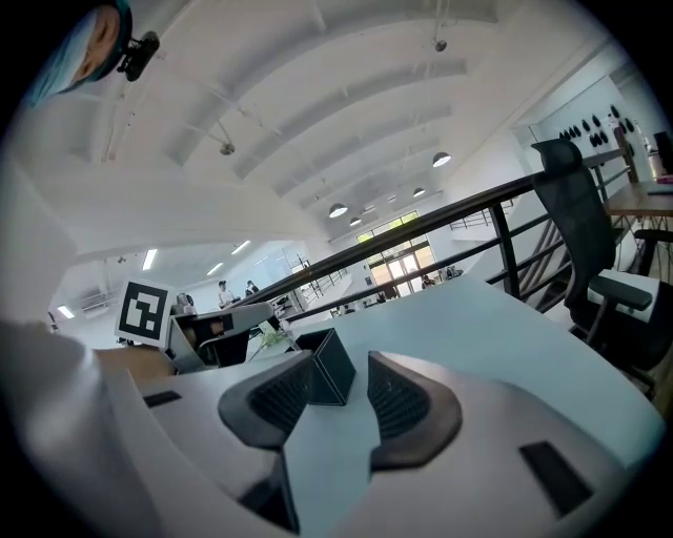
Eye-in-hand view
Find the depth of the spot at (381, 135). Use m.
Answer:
3.50
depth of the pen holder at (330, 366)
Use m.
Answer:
0.25
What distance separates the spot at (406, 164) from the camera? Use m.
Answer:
4.98
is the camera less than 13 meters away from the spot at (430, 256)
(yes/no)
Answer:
Yes
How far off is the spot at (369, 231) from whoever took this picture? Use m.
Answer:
7.22
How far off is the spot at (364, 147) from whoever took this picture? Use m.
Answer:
3.72
